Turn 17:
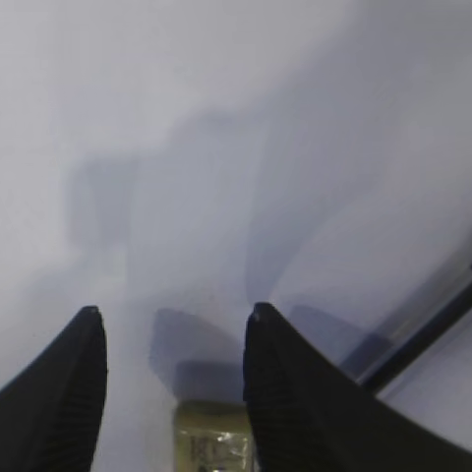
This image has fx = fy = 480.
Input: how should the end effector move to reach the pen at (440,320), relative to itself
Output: right 70 mm, then down 4 mm, then forward 3 mm
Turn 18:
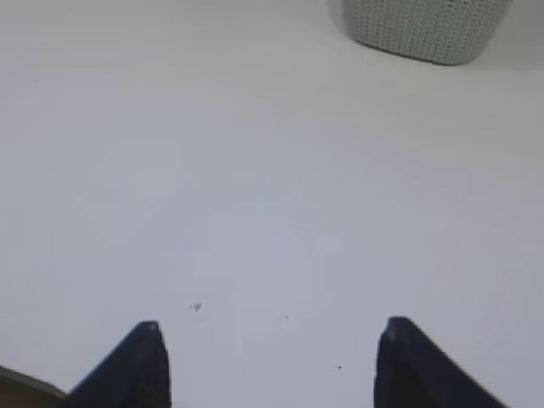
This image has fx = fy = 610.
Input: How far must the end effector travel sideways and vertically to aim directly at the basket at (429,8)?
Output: right 137 mm, then up 16 mm
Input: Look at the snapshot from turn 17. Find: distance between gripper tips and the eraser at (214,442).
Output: 40 mm
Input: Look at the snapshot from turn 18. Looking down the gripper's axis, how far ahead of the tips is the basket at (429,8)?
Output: 414 mm
